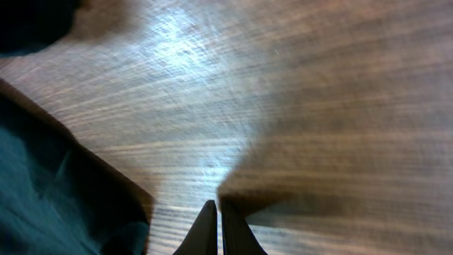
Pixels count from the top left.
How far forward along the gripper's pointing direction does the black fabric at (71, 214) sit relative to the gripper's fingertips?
0.025 meters.
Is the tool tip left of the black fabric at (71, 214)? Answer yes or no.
No.
